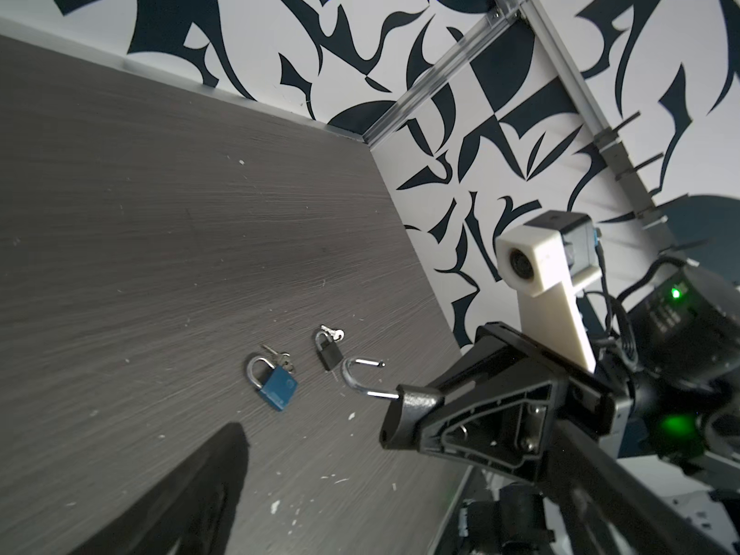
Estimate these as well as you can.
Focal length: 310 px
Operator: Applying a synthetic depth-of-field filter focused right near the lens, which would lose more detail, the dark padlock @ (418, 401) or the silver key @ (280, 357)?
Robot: the silver key
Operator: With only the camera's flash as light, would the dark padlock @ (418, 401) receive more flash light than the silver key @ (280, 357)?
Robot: yes
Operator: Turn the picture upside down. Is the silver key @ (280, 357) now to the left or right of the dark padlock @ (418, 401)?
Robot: right
